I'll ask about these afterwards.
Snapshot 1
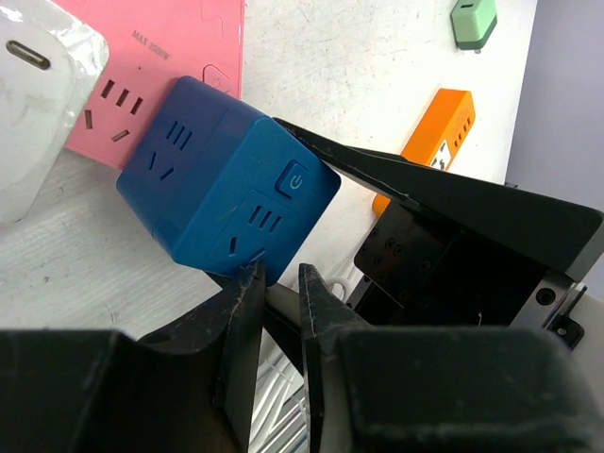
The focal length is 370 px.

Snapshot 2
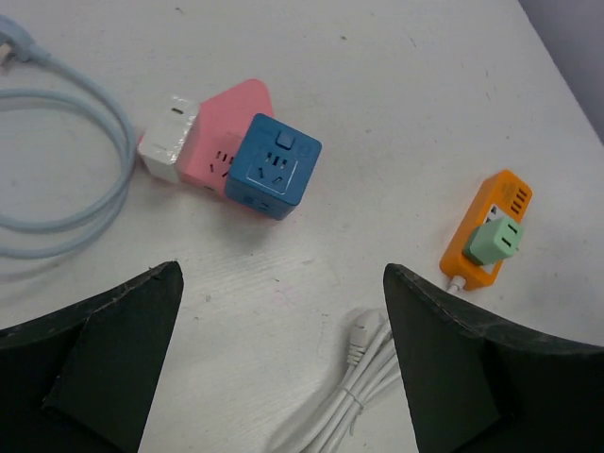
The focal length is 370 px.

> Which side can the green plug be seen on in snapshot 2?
right
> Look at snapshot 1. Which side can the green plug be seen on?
right
